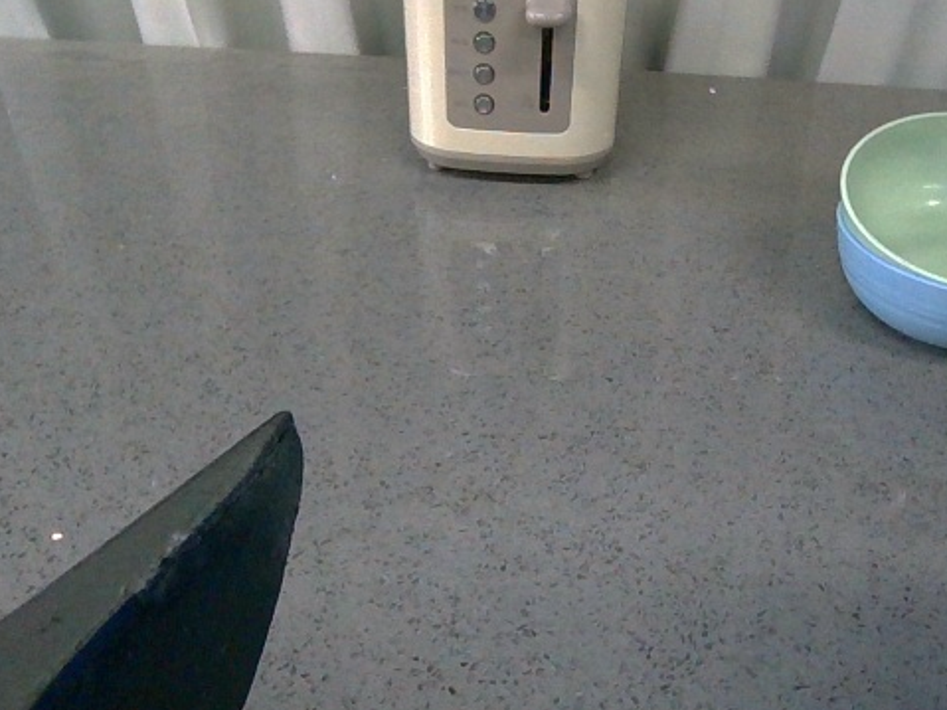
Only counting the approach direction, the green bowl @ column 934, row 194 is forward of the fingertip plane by 14 inches.
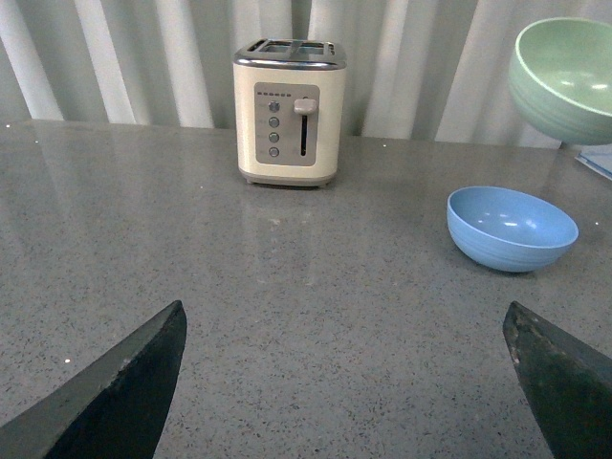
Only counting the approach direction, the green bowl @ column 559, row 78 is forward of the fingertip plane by 13 inches.
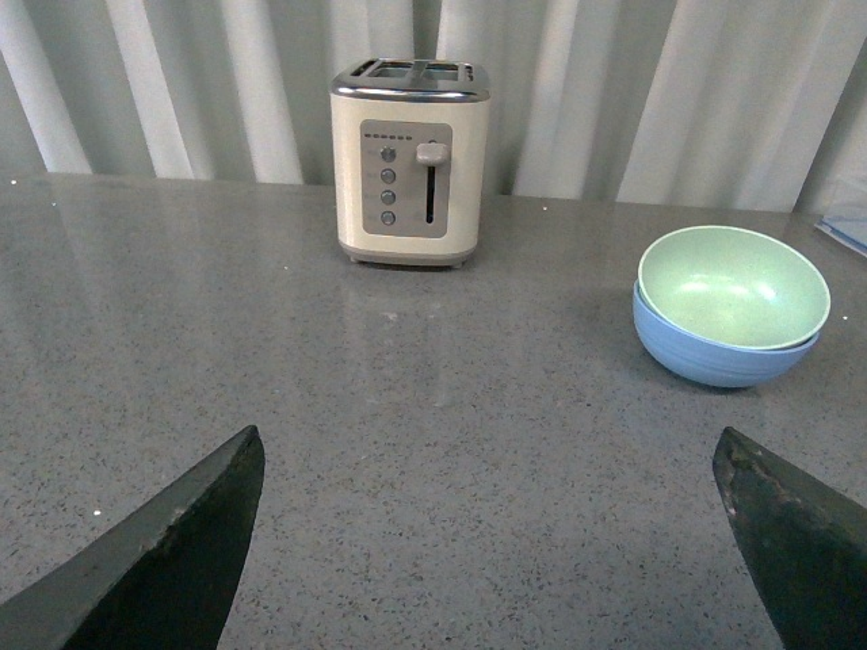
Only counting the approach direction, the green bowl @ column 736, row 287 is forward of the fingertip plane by 13 inches.
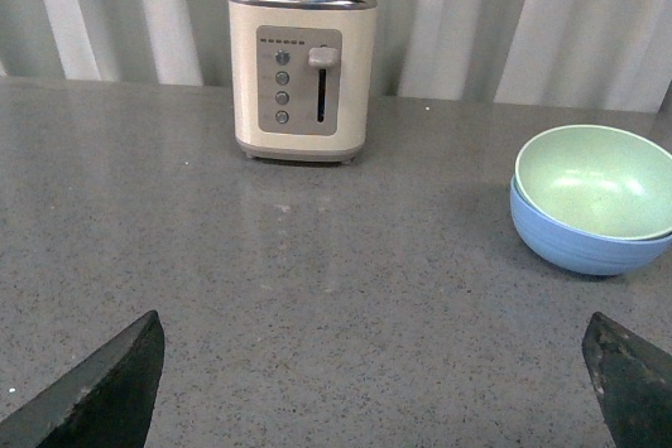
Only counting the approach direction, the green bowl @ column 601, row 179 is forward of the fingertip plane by 14 inches.
